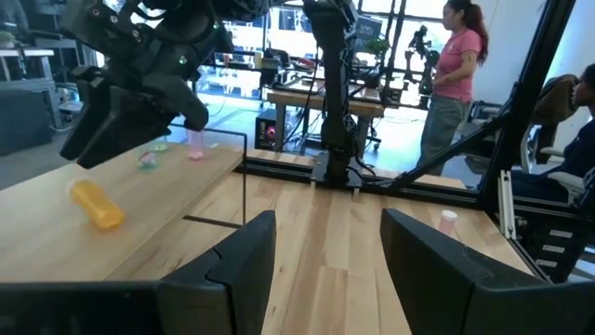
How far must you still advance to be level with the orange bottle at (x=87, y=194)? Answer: 17.5 centimeters
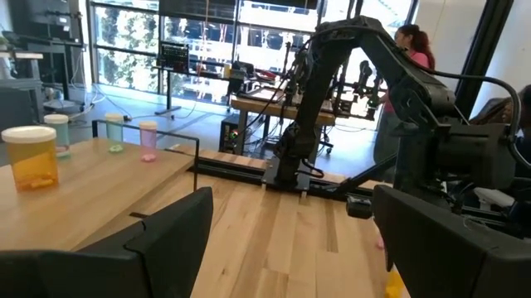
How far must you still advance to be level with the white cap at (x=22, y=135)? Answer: 18.0 centimeters
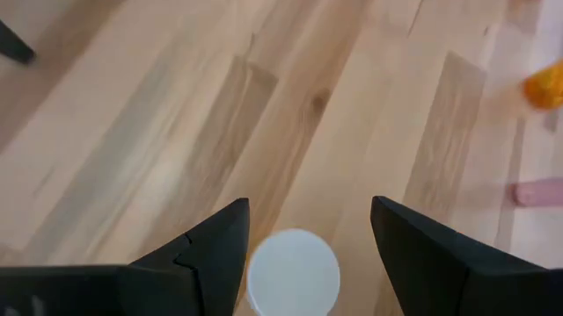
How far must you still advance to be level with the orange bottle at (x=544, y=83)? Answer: 18.9 centimeters
